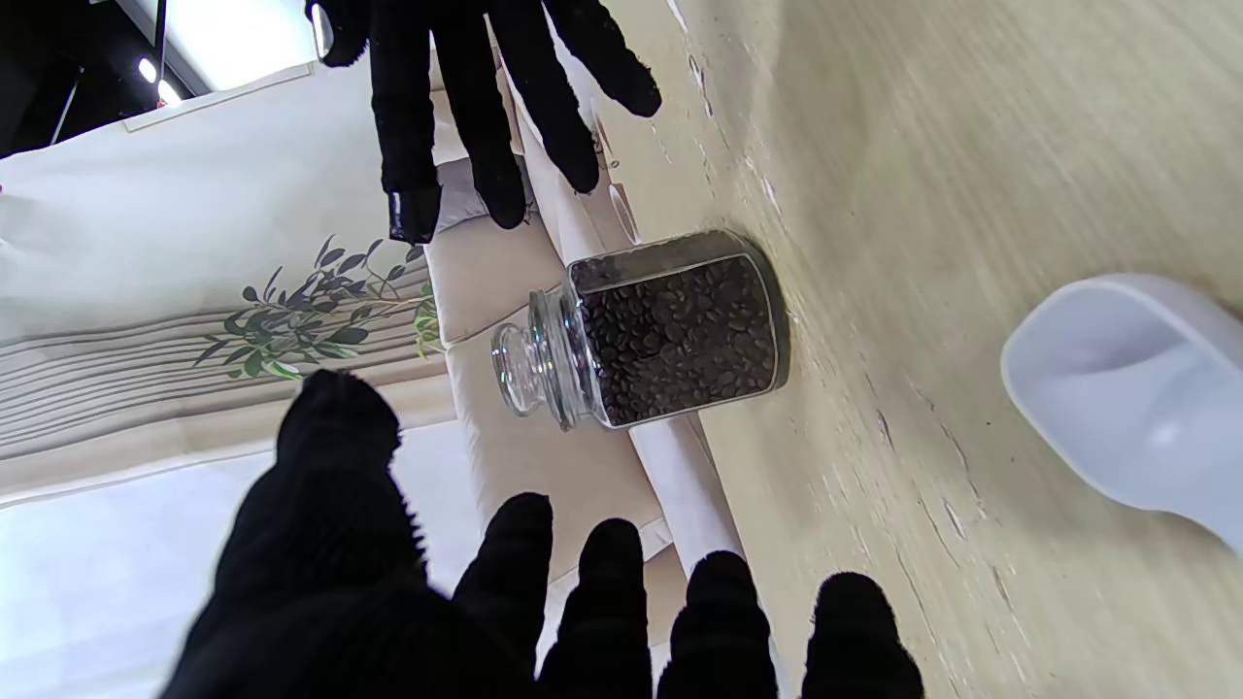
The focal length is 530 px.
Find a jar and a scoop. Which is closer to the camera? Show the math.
Jar: at (669, 330), depth ≈ 31.0 cm
Scoop: at (1135, 388), depth ≈ 10.7 cm
Comparison: 10.7 < 31.0
Closer: scoop
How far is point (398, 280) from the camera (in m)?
0.85
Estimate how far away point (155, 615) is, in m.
0.57
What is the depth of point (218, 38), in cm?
226.2
